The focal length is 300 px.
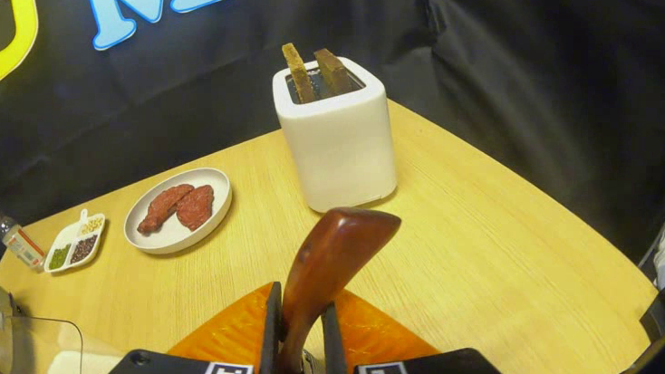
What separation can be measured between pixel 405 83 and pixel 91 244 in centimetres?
90.8

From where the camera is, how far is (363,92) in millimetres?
287

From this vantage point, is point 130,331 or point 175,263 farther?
point 175,263

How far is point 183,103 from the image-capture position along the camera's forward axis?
631 mm

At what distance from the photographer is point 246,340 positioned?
0.095 m

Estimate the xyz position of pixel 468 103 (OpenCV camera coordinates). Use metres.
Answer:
(0.393, -0.255, 0.735)

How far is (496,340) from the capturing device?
0.195m

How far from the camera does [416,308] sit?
0.817ft

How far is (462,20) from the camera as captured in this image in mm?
614

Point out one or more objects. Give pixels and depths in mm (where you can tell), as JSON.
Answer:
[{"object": "wooden table", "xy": [488, 249], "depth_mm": 280}, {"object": "little bottle", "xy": [8, 231]}, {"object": "small divided dish", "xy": [76, 244], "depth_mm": 400}, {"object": "white toaster", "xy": [337, 137], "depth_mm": 303}, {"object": "dark wooden spoon", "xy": [339, 249], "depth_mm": 102}]

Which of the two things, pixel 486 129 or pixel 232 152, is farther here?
pixel 486 129

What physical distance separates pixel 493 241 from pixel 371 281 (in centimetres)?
14.3

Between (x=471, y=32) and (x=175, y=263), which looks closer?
(x=175, y=263)

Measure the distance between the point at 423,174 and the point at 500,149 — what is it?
0.474 metres

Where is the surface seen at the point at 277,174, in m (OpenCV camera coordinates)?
(-0.093, -0.024, 0.495)

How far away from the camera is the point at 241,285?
0.314m

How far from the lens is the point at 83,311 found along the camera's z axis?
280mm

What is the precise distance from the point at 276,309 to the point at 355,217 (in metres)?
0.065
